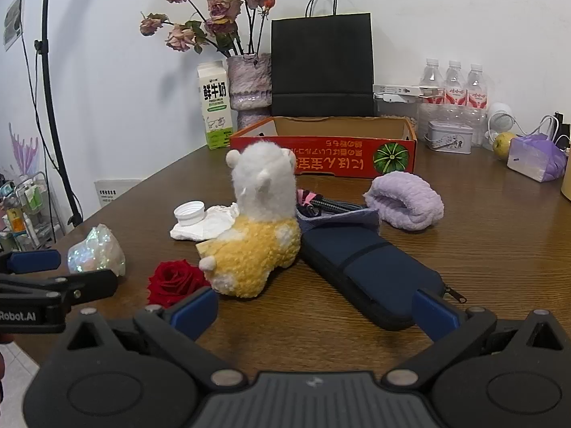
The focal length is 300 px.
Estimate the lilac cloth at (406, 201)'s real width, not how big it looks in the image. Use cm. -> Around 9.3 centimetres, I'd say.
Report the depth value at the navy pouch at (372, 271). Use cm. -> Depth: 23.3 centimetres.
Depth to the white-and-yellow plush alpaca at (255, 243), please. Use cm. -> That's 23.8 centimetres.
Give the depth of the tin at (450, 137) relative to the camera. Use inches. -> It's about 25.0 inches away.
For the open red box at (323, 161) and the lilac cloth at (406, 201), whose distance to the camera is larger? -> It would be the open red box.
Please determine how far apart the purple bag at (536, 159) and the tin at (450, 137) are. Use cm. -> approx 21.8 centimetres
